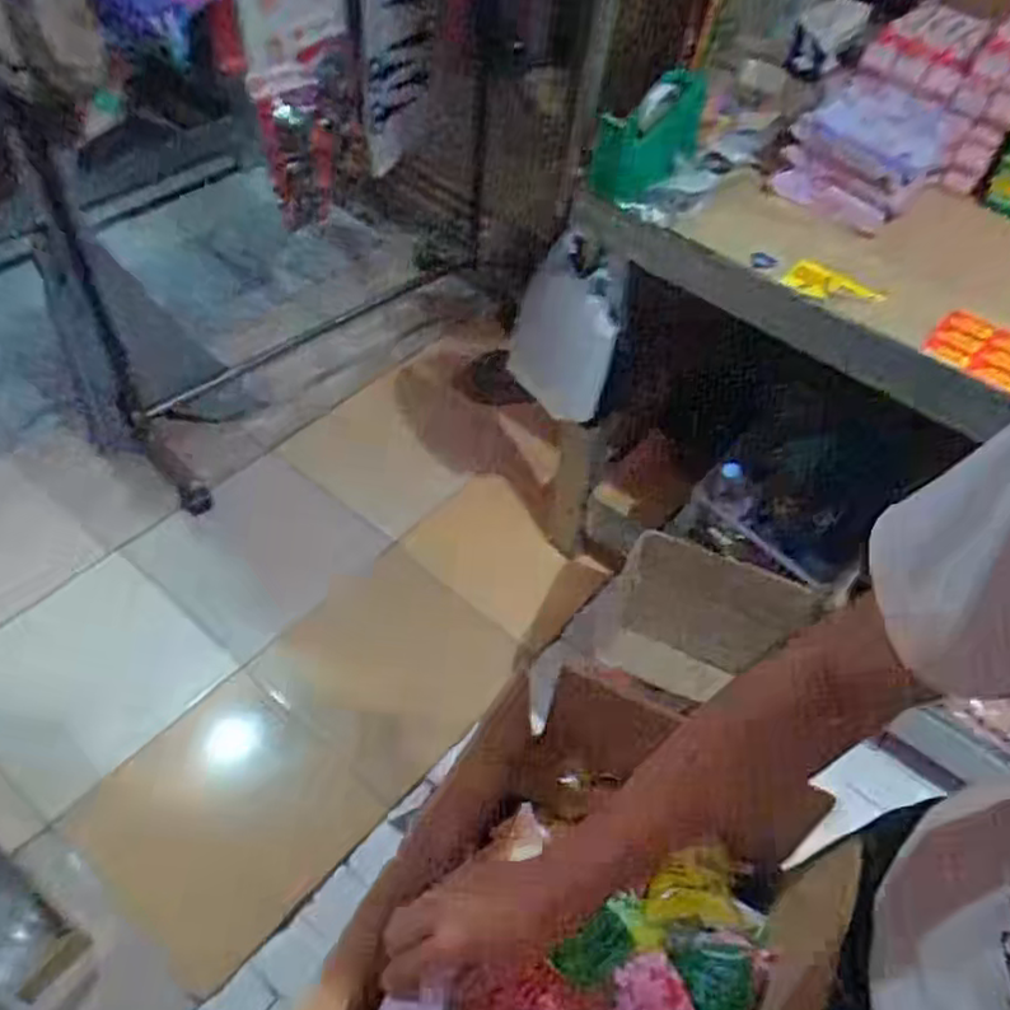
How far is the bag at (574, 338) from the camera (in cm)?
131.3
